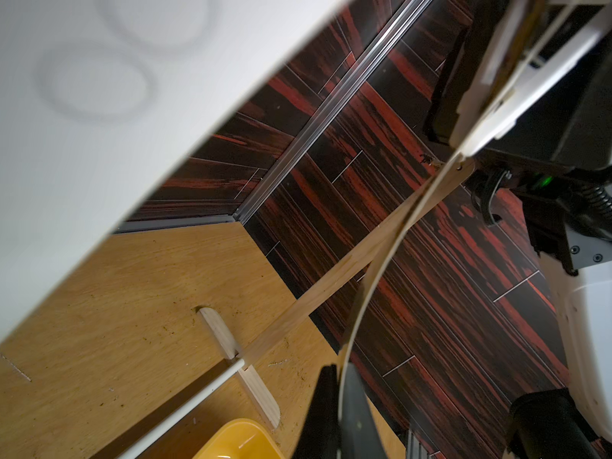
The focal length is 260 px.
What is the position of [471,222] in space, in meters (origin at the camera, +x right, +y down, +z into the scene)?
(0.364, -0.015, 0.530)

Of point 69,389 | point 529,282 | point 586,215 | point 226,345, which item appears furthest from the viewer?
point 529,282

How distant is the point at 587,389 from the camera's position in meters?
0.217

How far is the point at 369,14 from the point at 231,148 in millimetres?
355

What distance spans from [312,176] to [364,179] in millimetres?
137

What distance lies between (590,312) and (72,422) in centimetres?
50.7

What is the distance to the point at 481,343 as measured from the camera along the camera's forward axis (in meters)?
0.547

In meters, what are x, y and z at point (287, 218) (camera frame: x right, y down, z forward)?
(-0.046, -0.027, 0.722)

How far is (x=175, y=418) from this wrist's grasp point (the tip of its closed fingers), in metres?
0.331

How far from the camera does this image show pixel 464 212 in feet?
1.749

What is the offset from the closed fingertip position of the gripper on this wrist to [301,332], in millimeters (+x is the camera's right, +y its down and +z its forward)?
(-17, 178, 516)

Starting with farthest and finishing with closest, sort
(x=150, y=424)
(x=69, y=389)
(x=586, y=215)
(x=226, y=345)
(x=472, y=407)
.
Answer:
(x=472, y=407) > (x=226, y=345) > (x=150, y=424) > (x=69, y=389) > (x=586, y=215)

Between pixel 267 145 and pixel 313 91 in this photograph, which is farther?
pixel 267 145

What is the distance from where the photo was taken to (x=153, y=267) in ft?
1.545

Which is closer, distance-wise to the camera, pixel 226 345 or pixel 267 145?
pixel 226 345

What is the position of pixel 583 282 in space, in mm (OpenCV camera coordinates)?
(230, 41, 188)

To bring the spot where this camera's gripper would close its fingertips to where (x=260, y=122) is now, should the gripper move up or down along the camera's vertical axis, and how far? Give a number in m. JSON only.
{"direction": "up", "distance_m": 0.250}

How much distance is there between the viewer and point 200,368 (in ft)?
1.347

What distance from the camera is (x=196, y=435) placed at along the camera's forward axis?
0.220 feet

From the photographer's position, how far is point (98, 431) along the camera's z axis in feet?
0.984

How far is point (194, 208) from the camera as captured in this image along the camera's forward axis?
612mm

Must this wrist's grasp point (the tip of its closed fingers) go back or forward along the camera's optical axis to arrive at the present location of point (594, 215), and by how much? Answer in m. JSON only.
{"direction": "forward", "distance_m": 0.066}

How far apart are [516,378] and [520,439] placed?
0.325 meters

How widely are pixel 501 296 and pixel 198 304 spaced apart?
61.9 centimetres

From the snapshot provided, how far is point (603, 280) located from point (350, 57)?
54.6 centimetres

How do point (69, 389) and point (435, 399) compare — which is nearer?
point (435, 399)

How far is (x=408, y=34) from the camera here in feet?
1.796
